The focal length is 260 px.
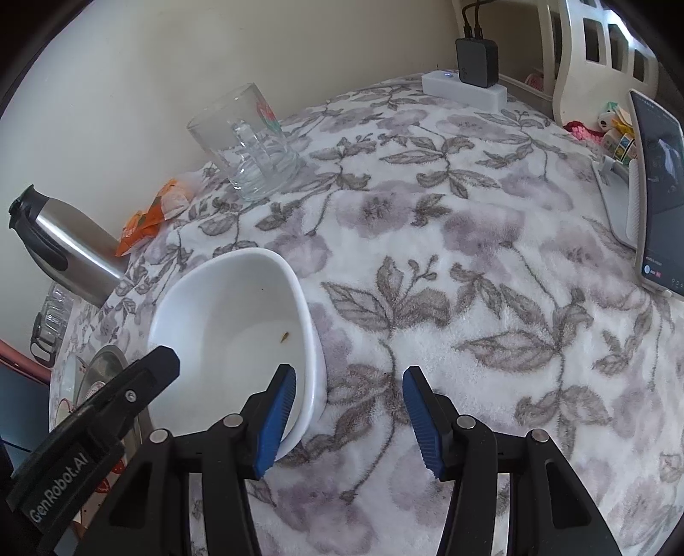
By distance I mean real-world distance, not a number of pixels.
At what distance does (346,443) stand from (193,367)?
110 millimetres

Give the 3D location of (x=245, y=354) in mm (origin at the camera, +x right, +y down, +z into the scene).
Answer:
(-73, 38, 176)

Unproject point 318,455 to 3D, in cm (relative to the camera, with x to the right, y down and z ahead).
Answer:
(-1.7, 9.0, 13.5)

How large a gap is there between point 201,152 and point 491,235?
507 millimetres

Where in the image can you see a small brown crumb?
(284, 337)

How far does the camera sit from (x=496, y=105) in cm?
21.4

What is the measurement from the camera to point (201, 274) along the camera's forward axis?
0.14 m

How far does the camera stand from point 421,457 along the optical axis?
0.388 ft

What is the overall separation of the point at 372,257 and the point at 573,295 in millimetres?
142

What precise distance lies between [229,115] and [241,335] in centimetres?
19.0

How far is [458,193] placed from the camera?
18.2cm

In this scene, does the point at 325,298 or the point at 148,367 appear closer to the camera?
the point at 148,367

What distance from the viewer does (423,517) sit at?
0.10 m

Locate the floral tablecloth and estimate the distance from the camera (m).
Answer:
[470,299], 0.146 m

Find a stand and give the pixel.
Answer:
[617,203]

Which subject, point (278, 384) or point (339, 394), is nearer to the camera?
point (278, 384)

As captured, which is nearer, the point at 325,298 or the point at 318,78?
the point at 325,298

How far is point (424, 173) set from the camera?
0.658ft

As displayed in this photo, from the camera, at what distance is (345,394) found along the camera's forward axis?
14.6 centimetres

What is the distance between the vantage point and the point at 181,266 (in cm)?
25.9
